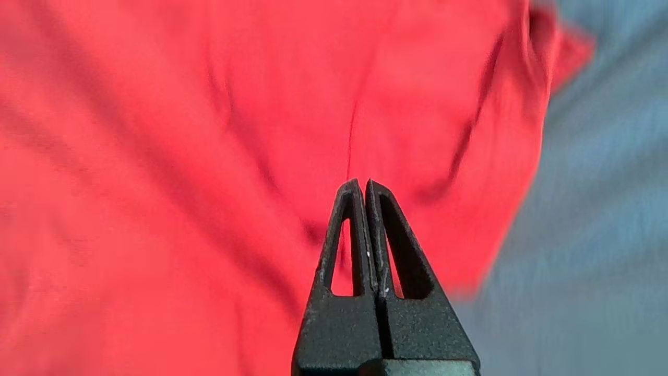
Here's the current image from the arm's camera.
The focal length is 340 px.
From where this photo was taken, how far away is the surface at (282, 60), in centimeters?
About 18.8 cm.
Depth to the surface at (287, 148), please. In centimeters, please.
About 19.3 cm.
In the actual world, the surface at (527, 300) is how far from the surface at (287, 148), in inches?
About 6.9 in.
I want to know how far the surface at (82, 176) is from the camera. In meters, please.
About 0.196 m.
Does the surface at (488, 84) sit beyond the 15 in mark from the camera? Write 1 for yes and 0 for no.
0
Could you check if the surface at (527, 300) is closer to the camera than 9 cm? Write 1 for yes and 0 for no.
0
